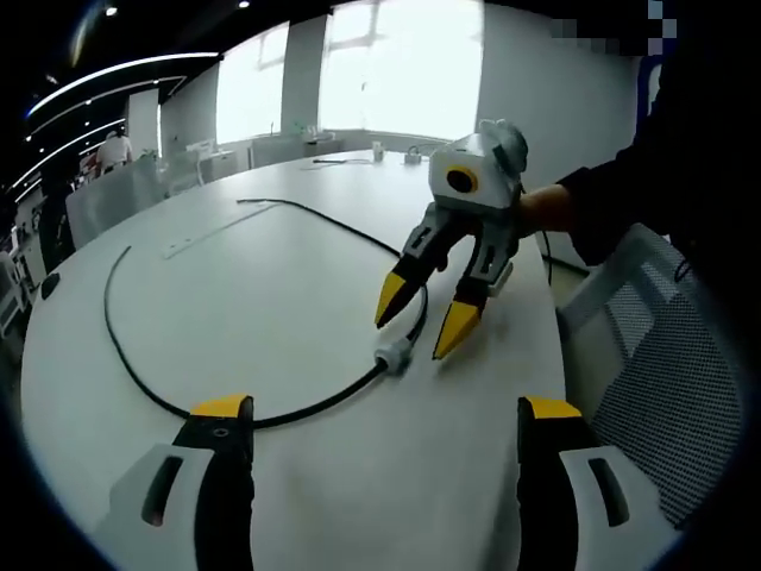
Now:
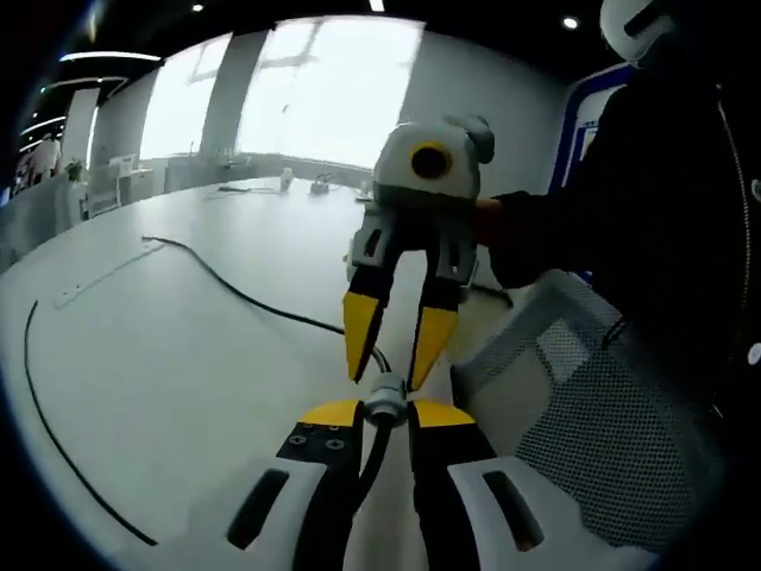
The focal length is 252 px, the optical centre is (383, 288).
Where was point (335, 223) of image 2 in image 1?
hidden
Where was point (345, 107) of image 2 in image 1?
[424, 81]
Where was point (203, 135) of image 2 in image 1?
[282, 116]
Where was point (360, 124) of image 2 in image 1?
[442, 97]
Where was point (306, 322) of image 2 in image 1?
hidden
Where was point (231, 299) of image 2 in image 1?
[360, 245]
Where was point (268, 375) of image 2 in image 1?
hidden
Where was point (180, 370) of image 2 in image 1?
[320, 299]
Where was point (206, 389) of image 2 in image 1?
[349, 313]
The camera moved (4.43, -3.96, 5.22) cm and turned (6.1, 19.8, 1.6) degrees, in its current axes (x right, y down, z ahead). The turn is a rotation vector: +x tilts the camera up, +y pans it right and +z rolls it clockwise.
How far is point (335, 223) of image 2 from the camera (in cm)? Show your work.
In image 1: hidden, so can't triangulate
Estimated depth ≈ 78.0 cm
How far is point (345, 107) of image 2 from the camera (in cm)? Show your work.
In image 1: (424, 81)
Lens distortion: too large to triangulate
Estimated depth ≈ 196.5 cm
